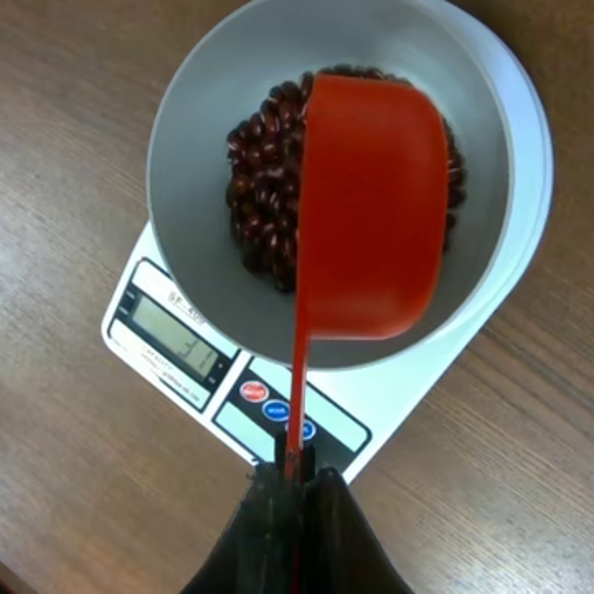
Tell me: which way should the gripper move sideways to avoid the scoop at [375, 207], left or right?
Answer:
left
Imagine the robot picked up the beans at [256, 169] and placed it at the scoop at [375, 207]. Would it have moved the object closer to the camera or farther from the camera?
Answer:
closer
In the camera frame, which vertical direction should the end effector take to move toward the scoop at [375, 207]: up or down?
Answer:
up
Horizontal direction for moving the scoop at [375, 207] to the beans at [256, 169]? (left/right)
Answer:
left
